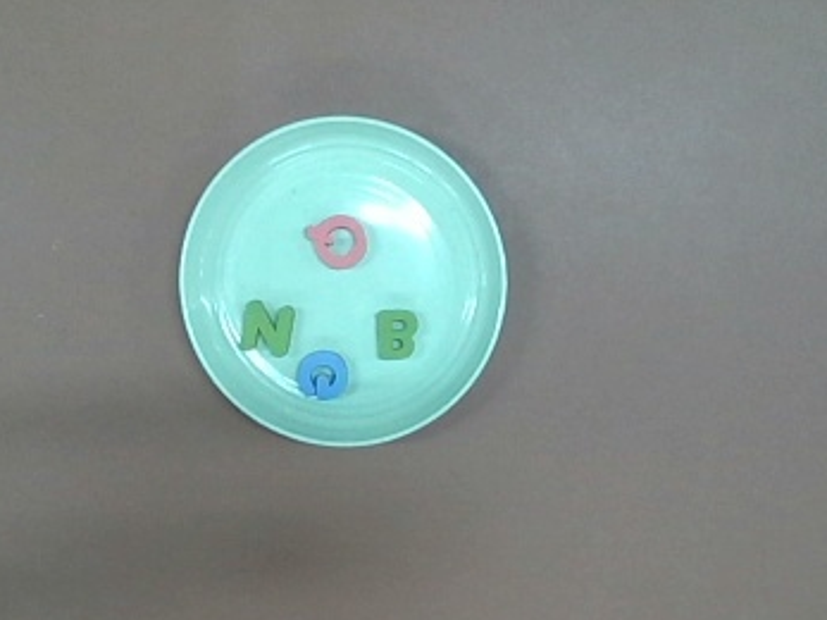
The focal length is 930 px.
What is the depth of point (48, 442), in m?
0.606
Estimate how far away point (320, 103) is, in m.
0.564
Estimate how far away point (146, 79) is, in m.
0.564
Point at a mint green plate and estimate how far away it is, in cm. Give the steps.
Position in the image: (342, 253)
Edge pixels: (179, 281), (506, 281)
Span in pixels = 506 − 179 = 327 px
Real span ≈ 19.8 cm
Distance = focal length × real span ÷ span in pixels = 930 × 19.8 ÷ 327 = 56.3 cm
